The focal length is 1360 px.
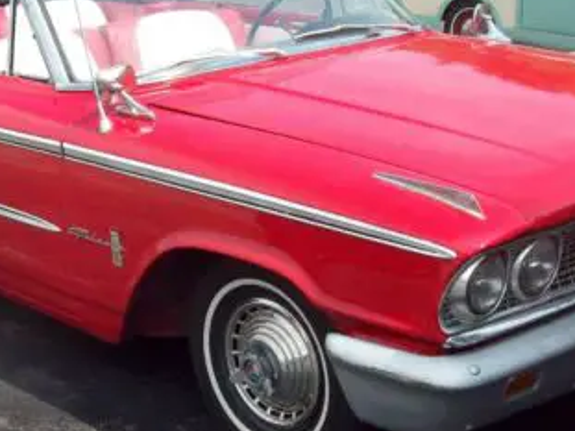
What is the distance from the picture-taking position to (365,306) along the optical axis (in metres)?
3.63

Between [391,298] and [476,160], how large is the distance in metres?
0.48

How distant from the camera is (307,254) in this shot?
12.3 feet

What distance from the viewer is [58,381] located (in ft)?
16.1

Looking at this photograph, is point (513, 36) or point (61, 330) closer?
point (61, 330)

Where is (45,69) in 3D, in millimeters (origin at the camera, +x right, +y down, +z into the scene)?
(-850, -514, 4739)

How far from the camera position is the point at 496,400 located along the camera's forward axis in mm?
3581

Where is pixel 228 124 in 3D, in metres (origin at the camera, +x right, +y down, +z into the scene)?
(-0.18, -0.28, 4.14)

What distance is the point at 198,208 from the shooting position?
13.2 ft

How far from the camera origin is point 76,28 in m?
4.74

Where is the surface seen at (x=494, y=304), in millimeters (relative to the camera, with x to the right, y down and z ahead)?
(539, 232, 3611)

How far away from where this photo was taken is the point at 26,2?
4741 mm

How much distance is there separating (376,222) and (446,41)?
179 cm

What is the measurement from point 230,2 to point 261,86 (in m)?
0.67

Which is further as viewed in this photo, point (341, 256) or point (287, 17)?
point (287, 17)

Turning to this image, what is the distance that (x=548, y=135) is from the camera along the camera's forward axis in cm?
395

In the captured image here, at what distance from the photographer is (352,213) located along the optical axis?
3.62 meters

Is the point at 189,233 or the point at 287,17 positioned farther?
the point at 287,17

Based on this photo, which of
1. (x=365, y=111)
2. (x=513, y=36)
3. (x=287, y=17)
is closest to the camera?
(x=365, y=111)

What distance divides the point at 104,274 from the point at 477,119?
4.23 ft

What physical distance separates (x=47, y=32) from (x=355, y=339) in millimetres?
1741

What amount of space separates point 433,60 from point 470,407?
165 cm

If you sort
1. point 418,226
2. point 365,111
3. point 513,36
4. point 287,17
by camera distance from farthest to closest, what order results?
point 513,36, point 287,17, point 365,111, point 418,226
